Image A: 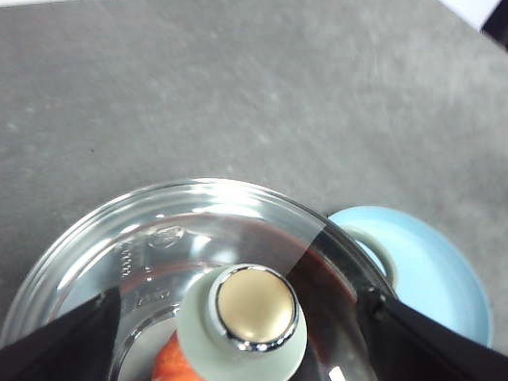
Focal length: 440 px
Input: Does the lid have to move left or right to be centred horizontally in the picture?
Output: right
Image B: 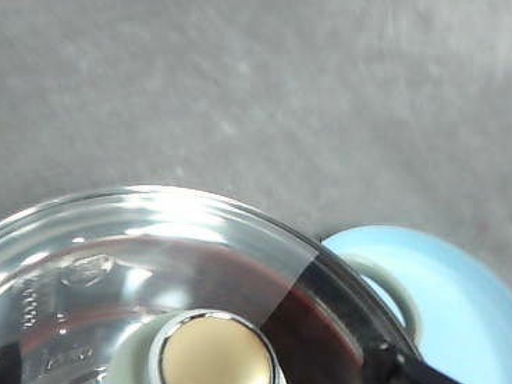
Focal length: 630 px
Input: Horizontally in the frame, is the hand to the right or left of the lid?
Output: right
